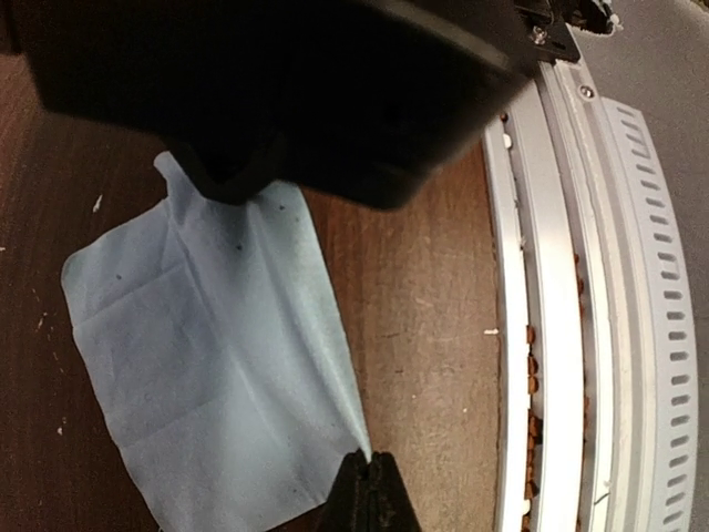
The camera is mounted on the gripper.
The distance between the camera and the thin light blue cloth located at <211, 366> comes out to 13.0cm.
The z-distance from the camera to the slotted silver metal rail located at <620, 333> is 14.6cm.
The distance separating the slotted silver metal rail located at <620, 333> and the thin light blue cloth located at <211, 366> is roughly 17.9cm.
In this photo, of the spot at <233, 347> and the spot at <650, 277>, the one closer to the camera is the spot at <233, 347>.
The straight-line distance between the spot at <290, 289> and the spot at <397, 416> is 6.1cm.
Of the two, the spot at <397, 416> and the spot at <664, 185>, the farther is the spot at <664, 185>.
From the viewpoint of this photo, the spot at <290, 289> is 11.9cm away.
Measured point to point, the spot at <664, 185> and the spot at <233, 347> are 25.1cm apart.
